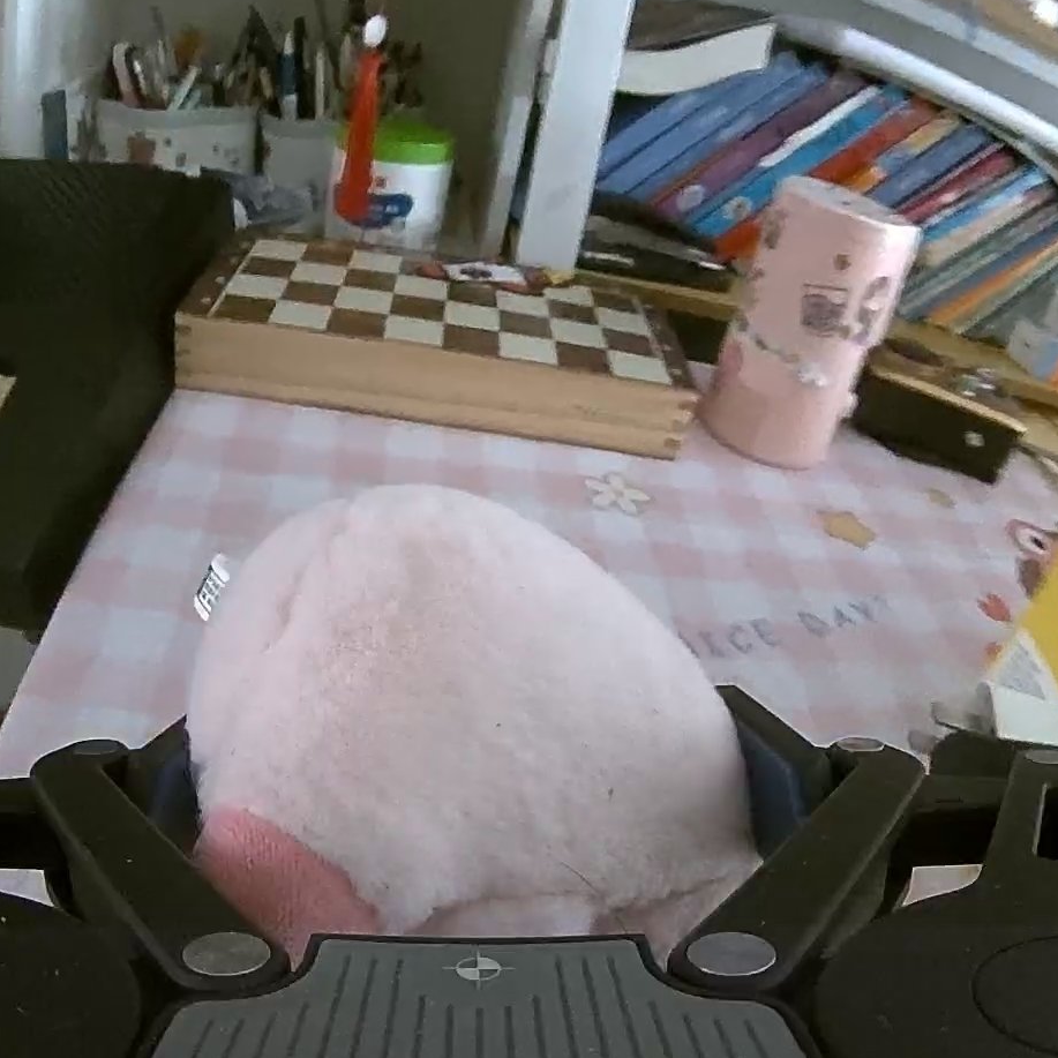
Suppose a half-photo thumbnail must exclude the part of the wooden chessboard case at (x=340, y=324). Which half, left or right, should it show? right
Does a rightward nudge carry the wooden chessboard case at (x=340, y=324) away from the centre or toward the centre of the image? toward the centre
